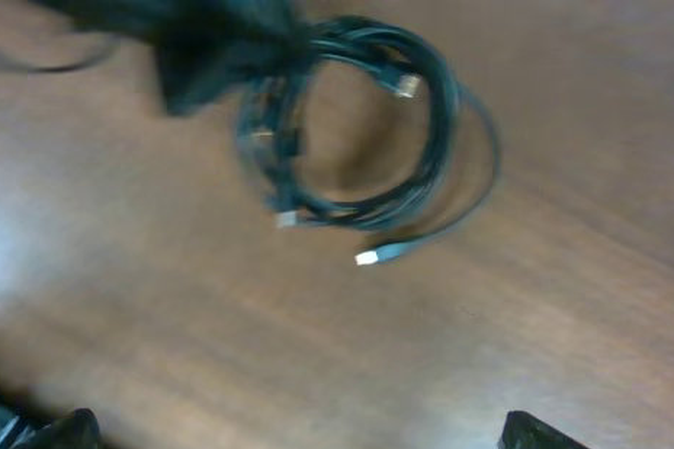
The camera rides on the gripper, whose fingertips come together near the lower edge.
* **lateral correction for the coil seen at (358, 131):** 1.7 inches right
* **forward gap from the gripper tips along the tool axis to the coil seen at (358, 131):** 13.1 inches
